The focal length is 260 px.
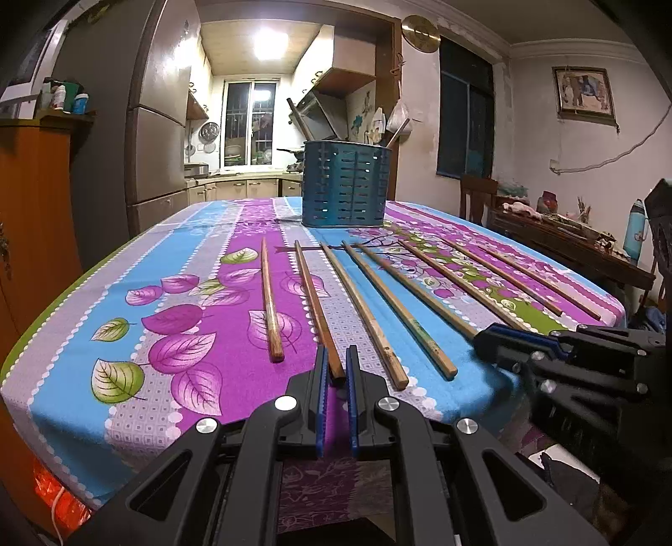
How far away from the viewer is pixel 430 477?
47mm

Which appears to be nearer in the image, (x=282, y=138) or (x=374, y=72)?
(x=374, y=72)

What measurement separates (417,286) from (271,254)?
0.527 feet

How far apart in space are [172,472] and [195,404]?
54mm

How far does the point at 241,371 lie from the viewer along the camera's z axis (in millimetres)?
123

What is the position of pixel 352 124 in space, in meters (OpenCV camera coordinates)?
(0.162, -1.502, 2.065)

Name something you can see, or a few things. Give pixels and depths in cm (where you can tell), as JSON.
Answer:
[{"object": "cluttered side table", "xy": [558, 234]}, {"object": "wooden cabinet", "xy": [33, 219]}, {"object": "dark brown chopstick", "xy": [315, 298], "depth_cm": 19.4}, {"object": "blue slotted utensil holder", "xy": [345, 185], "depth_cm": 38.7}, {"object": "flowered tablecloth", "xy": [201, 318], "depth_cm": 16.0}]

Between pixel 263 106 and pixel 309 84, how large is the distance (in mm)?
1421

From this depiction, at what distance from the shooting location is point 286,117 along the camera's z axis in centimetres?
302.2

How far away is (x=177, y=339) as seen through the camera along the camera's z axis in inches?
5.42

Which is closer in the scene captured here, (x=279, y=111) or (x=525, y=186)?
(x=525, y=186)

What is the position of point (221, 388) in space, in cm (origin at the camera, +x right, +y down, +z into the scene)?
(-5.5, 5.0, 11.0)

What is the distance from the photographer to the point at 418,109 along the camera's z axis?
56.25 inches

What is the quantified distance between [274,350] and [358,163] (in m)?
0.341

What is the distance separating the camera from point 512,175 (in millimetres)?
1895

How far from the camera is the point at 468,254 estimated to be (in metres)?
0.331

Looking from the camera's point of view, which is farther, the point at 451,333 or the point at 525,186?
the point at 525,186

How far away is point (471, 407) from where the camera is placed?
106 mm
